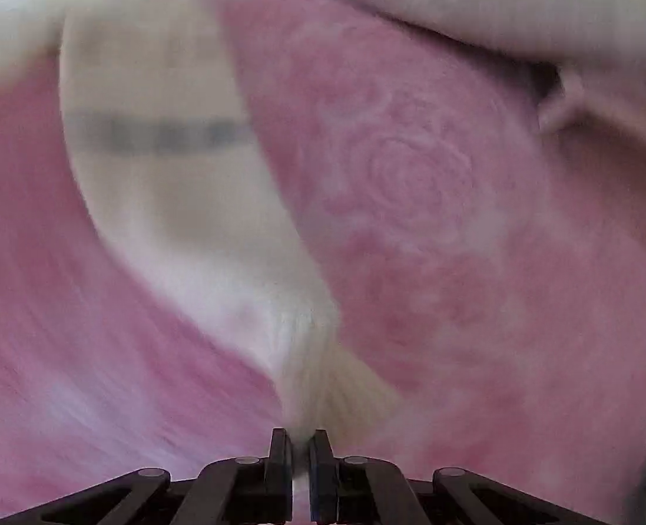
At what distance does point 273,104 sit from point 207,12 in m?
0.180

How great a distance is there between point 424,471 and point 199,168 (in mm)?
192

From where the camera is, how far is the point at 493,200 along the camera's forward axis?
1.095ft

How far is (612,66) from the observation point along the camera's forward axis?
0.406 meters

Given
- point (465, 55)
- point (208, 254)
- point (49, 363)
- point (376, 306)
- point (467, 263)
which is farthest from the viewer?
point (465, 55)

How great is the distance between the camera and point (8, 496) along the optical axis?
0.109m

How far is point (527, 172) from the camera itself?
39.2 centimetres

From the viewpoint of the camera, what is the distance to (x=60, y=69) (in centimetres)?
26.6

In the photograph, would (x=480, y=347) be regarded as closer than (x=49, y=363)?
No

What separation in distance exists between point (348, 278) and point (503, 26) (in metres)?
0.469

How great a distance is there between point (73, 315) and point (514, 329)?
23.8 cm

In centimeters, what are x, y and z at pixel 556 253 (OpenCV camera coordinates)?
(18.8, -1.4, 32.4)

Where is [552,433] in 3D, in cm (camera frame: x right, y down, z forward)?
(13.1, 9.0, 21.2)

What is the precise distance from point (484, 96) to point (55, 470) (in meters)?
0.527

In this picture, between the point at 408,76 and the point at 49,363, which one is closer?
the point at 49,363

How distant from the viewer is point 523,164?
1.311 ft

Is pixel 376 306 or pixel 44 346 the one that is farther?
pixel 376 306

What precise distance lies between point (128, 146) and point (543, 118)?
0.445 m

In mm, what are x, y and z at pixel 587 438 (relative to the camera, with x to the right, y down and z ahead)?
(164, 98, 220)

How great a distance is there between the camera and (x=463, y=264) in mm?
270

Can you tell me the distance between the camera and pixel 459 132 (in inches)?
15.18

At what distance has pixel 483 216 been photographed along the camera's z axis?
0.313m

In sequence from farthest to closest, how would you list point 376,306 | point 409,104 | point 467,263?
point 409,104 → point 467,263 → point 376,306
